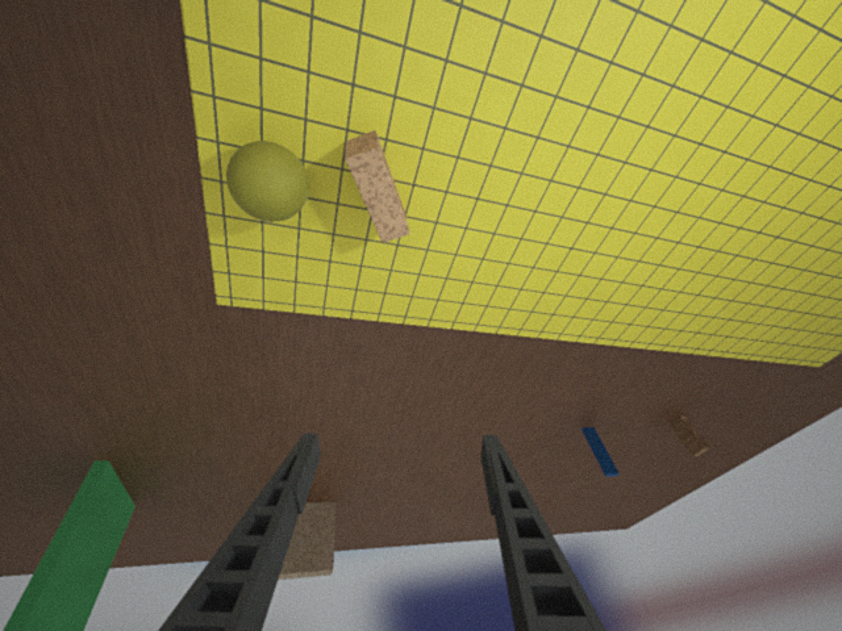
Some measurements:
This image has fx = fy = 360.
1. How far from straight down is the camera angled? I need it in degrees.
43 deg
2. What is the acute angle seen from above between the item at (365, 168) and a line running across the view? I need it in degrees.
73 deg
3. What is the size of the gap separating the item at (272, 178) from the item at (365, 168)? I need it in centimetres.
4 centimetres
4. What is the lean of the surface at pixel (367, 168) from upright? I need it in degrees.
90 deg
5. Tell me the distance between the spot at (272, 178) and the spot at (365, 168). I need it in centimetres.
7 centimetres
